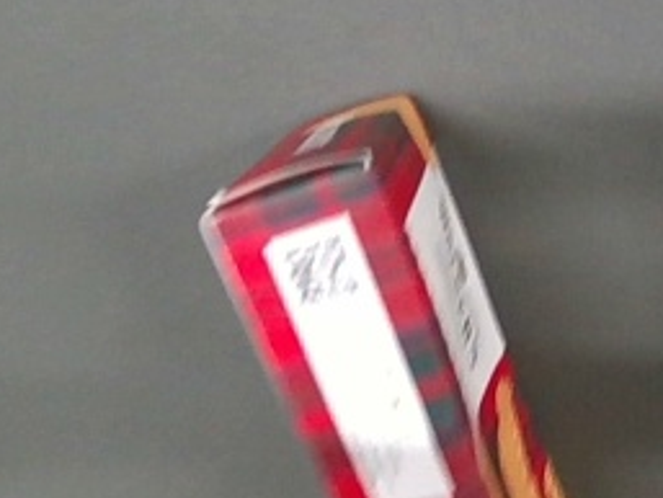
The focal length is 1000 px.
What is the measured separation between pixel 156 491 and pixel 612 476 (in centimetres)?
16.7

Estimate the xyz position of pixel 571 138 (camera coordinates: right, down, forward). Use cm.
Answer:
(7.5, -3.5, 30.8)

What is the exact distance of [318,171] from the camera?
0.222 metres

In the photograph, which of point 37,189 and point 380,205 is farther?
point 37,189

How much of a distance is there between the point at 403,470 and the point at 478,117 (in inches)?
4.89

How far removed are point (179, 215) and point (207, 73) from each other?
48 mm

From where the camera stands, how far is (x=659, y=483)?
338 mm

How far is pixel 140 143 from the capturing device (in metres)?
0.338

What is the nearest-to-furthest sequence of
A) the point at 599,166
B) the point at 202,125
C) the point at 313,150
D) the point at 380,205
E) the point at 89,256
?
the point at 380,205 < the point at 313,150 < the point at 599,166 < the point at 202,125 < the point at 89,256

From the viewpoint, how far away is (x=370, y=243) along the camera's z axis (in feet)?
0.729

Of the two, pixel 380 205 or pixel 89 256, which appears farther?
pixel 89 256

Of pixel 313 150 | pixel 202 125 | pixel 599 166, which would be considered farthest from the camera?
pixel 202 125

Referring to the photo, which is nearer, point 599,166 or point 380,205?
point 380,205

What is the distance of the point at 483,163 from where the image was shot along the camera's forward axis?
317 mm

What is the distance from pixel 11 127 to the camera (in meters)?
0.345

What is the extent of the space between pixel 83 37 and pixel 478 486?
0.191 m

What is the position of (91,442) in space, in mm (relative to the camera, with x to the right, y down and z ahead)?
(-85, 70, 377)

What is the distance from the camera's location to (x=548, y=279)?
1.062 feet

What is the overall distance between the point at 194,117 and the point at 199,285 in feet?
0.188

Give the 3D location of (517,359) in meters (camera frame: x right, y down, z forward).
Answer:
(0.063, 0.038, 0.334)

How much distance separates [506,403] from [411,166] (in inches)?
3.53

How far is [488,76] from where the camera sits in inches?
12.13

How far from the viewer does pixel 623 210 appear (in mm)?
312
